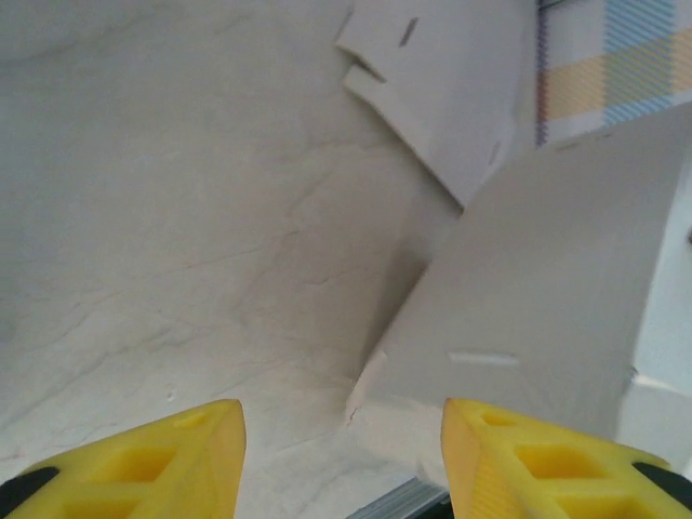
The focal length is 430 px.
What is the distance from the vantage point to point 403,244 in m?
0.464

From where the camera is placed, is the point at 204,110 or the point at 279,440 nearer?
the point at 204,110

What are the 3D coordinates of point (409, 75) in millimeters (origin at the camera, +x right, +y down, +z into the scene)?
(71, -190, 433)

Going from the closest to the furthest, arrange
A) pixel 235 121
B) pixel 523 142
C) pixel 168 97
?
1. pixel 168 97
2. pixel 235 121
3. pixel 523 142

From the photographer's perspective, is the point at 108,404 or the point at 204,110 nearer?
the point at 108,404

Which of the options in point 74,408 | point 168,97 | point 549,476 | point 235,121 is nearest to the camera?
point 549,476

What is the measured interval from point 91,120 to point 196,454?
261mm

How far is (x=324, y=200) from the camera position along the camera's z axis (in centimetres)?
38.8

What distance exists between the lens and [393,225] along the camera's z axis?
451 millimetres

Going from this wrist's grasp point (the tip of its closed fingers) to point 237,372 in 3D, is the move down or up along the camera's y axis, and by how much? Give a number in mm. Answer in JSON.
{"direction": "down", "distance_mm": 52}

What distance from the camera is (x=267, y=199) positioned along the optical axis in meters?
0.347

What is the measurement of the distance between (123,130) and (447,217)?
36.6cm

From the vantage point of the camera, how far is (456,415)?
8.3 cm

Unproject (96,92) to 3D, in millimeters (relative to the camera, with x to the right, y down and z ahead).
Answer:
(-151, -105, 262)

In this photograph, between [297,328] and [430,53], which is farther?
[430,53]

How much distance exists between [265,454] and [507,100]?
524mm

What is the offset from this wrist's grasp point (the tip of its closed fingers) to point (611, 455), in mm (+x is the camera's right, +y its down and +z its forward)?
(41, -5, -28)

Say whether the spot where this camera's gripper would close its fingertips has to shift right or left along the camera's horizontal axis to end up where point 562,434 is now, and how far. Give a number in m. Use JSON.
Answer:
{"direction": "right", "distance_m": 0.037}

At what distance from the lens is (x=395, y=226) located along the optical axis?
0.453 m

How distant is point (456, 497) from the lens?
0.277 feet

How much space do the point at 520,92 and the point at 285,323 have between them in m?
0.525

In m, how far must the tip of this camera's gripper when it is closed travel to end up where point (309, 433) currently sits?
0.314

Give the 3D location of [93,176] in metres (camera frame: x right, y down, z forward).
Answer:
(-0.153, -0.052, 0.262)

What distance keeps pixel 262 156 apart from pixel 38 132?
15.0 cm

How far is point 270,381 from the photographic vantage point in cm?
35.3

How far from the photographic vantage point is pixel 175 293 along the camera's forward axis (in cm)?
29.8

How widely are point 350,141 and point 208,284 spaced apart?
0.195 m
